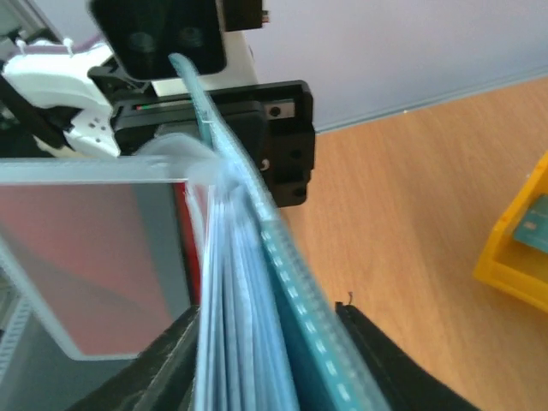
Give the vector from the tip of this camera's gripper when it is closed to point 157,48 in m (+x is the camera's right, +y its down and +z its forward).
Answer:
(-0.043, -0.092, 0.030)

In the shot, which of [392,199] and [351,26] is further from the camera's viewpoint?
[351,26]

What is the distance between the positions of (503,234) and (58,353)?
0.666 metres

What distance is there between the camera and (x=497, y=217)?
460mm

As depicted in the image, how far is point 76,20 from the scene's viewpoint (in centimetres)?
56.2

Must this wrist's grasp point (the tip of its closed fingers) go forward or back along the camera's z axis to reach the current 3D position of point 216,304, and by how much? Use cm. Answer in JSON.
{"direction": "back", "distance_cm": 1.9}

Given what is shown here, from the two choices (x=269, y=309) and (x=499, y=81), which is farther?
(x=499, y=81)

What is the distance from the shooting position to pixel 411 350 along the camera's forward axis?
396 mm

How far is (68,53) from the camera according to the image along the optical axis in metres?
0.327

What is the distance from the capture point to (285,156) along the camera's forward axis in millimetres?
186

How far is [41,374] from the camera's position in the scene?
52.7 centimetres

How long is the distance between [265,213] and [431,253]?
1.434 feet

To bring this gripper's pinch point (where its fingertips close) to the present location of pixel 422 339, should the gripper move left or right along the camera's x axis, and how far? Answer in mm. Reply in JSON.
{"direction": "right", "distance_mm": 180}

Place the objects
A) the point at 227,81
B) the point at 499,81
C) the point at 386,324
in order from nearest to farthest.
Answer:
the point at 227,81
the point at 386,324
the point at 499,81

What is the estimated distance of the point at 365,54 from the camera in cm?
62.7

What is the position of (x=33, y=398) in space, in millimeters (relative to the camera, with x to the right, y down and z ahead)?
(-361, 297, 506)

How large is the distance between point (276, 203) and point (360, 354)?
13.6 cm

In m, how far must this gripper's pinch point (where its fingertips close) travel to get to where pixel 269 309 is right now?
0.019

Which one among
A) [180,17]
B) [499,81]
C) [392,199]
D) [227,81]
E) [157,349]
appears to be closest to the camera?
[157,349]

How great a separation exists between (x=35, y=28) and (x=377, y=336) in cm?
71.4

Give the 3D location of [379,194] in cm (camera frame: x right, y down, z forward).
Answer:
(17.4, -1.3, 54.3)

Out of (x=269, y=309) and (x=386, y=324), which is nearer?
(x=269, y=309)

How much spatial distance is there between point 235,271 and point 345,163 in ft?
1.797

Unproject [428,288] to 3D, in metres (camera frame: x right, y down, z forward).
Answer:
(0.203, 0.110, 0.433)

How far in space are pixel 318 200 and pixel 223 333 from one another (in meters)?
0.509

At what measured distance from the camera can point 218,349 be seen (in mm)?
68

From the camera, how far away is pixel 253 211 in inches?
3.47
